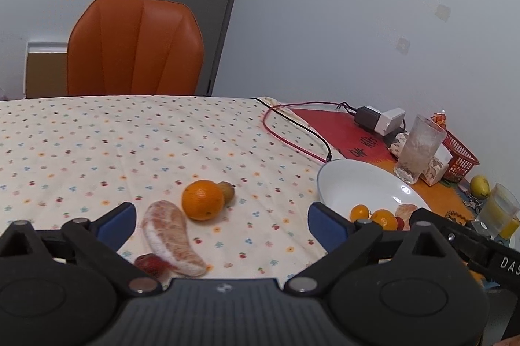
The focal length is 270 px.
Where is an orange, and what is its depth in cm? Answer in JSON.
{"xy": [203, 200], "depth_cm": 26.2}
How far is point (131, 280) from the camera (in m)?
0.06
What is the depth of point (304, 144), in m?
0.49
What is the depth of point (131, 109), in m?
0.46
